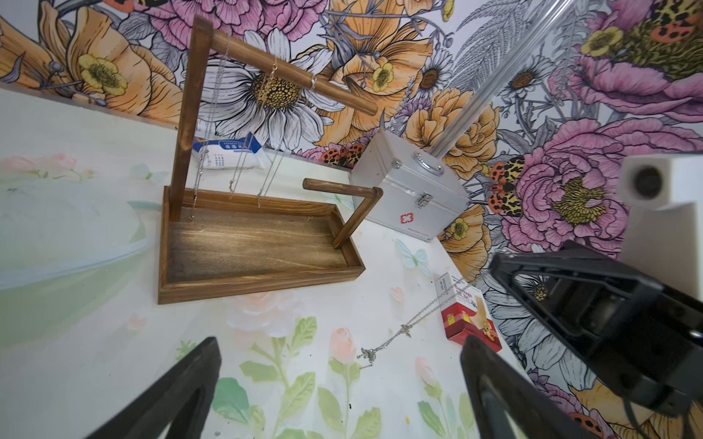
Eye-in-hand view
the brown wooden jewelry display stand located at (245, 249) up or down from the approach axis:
down
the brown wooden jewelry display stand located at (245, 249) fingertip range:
33.0 centimeters
